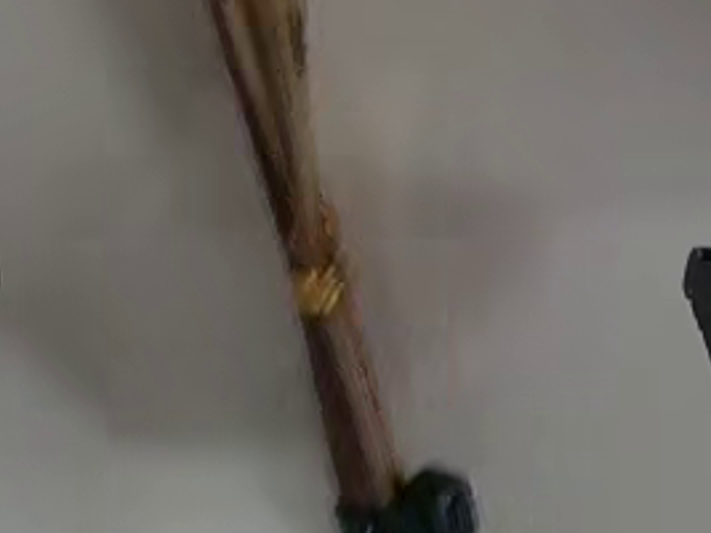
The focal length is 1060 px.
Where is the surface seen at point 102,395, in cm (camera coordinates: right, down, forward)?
(-3.2, 1.6, 13.1)

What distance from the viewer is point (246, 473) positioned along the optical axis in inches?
5.38

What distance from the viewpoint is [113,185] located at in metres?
0.12

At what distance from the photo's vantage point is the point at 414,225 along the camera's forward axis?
0.13 meters

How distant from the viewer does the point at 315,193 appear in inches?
4.63

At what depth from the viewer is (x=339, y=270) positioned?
4.81 inches

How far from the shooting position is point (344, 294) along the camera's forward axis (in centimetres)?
12.4

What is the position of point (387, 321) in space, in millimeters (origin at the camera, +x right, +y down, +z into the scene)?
(4, 7, 133)

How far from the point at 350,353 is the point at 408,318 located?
0.01 m

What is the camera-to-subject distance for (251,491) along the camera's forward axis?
0.14 m

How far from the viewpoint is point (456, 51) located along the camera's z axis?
0.13 metres

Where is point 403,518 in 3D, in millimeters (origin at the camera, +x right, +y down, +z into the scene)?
(6, 31, 131)

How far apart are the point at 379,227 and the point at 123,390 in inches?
1.49

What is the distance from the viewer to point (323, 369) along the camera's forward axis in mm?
124
